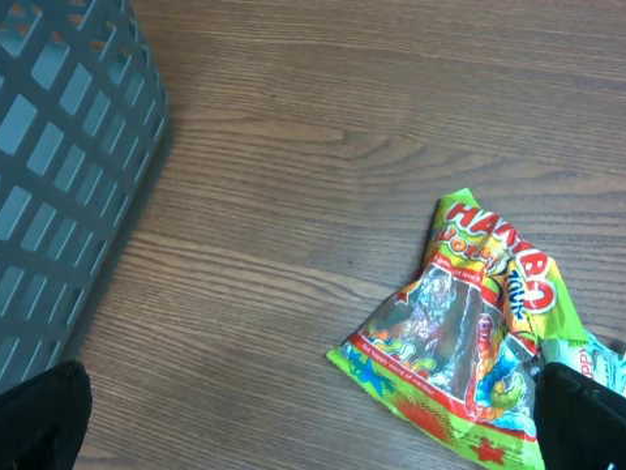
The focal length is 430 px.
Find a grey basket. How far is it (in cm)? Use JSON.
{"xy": [28, 103], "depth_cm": 19.7}
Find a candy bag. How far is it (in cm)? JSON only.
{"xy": [440, 354], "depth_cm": 26.7}
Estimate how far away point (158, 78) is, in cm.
30.7
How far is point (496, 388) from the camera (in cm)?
25.4
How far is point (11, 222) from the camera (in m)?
0.207
